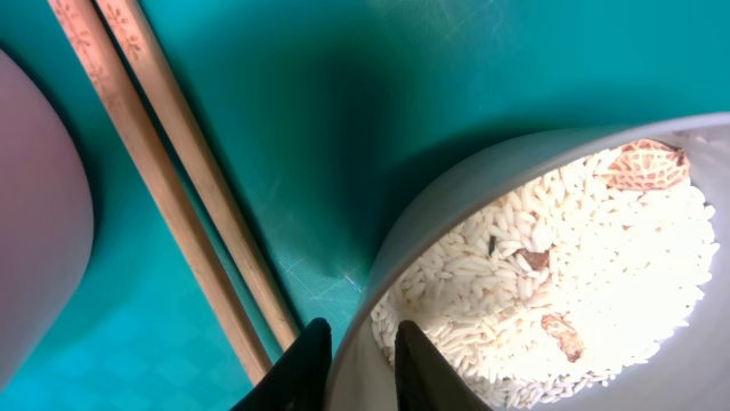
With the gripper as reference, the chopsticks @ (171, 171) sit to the left.
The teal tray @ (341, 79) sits 0.067 m from the gripper's fingertips.
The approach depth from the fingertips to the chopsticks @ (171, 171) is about 0.021 m.
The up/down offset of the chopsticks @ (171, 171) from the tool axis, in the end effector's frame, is 0.038 m up.
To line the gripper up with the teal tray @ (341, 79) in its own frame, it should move 0.005 m left and 0.061 m up.
